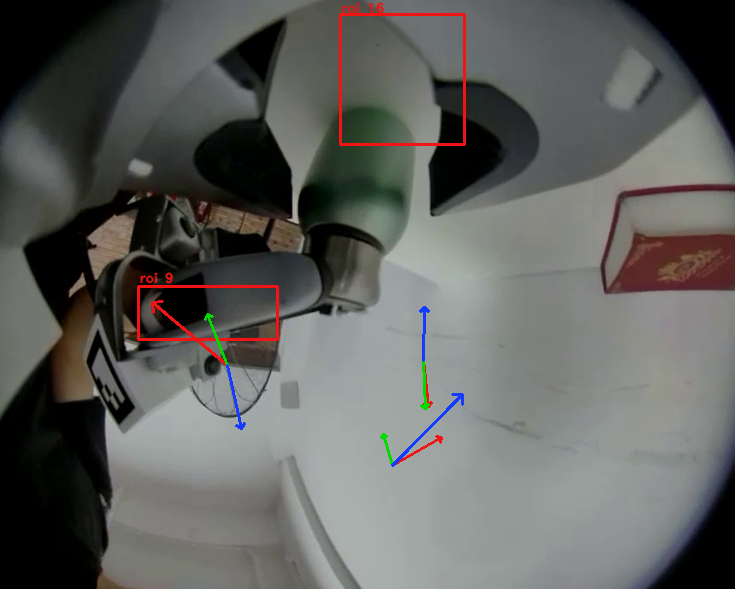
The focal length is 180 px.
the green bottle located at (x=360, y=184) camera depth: 0.081 meters
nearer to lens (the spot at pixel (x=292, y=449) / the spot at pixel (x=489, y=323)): the spot at pixel (x=489, y=323)
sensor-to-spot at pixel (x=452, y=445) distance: 0.296 meters
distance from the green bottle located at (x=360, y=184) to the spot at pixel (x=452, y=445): 0.472 meters
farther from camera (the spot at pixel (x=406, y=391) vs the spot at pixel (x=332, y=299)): the spot at pixel (x=406, y=391)
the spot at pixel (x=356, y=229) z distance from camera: 0.084 meters
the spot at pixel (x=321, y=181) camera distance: 0.084 meters
